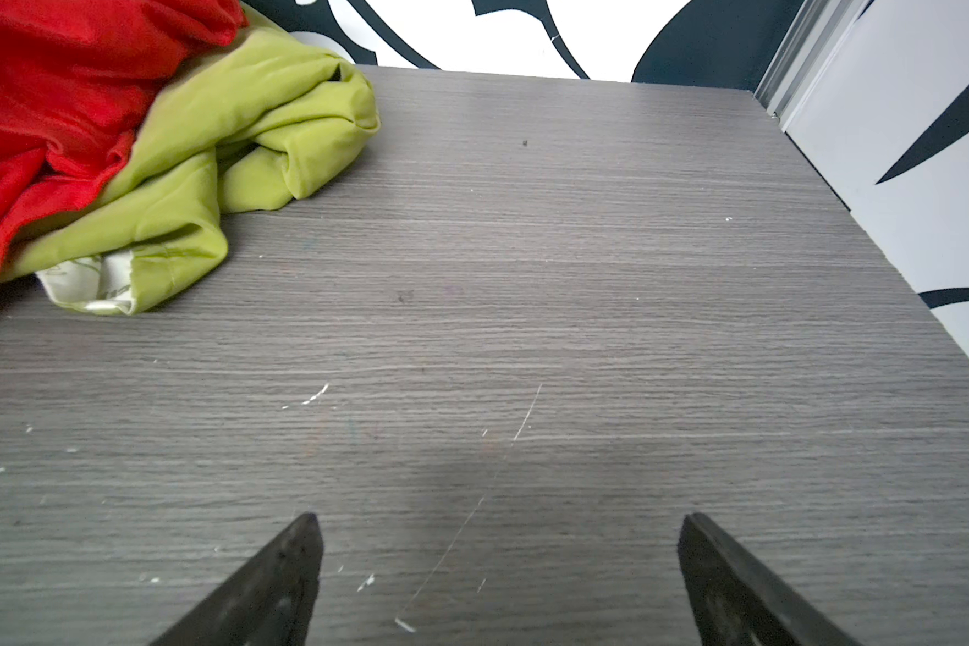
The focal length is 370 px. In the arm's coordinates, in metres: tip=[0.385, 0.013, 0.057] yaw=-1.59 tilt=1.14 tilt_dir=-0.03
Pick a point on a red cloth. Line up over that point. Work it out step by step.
Red cloth: pixel (93, 47)
Spot straight below the gripper: (496, 558)
Gap right in the image ≈ -0.204 m
Gap up in the image ≈ 0.196 m
Image right, in the arm's axes = (cos(yaw), sin(yaw)) = (cos(-1.59), sin(-1.59)) = (-0.019, -1.000)
Image up, in the arm's axes = (-sin(yaw), cos(yaw)) = (1.000, -0.019)
Move = gap right · image right + gap up · image up = -0.204 · (-0.019, -1.000) + 0.196 · (1.000, -0.019) = (0.200, 0.200) m
Target = tip + move = (0.385, 0.013) + (0.200, 0.200) = (0.585, 0.213) m
Length of the move = √(0.200² + 0.200²) = 0.283 m
Lined up already (within 0.02 m)? 0.283 ≥ 0.02, so no
